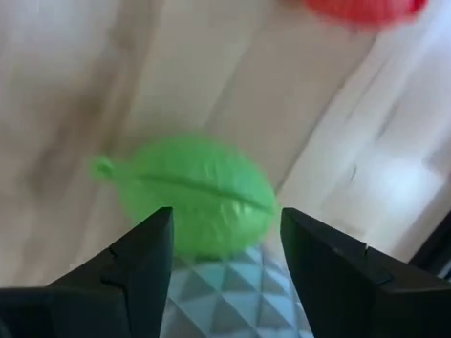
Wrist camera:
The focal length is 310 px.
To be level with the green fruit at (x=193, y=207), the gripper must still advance 1.4 centimeters.
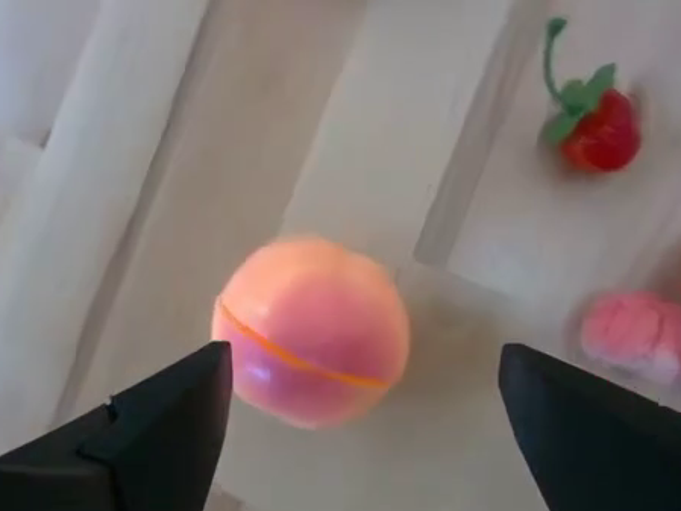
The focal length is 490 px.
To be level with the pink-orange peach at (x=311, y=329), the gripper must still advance 2.1 centimeters.
